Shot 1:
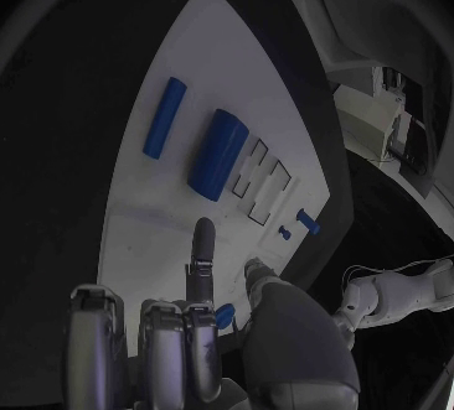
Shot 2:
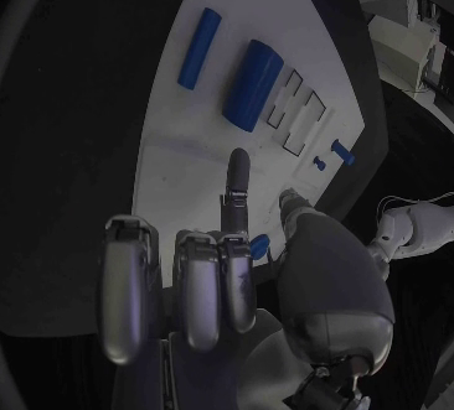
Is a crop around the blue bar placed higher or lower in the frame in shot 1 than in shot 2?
lower
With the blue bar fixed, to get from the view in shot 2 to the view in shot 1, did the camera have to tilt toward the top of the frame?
yes
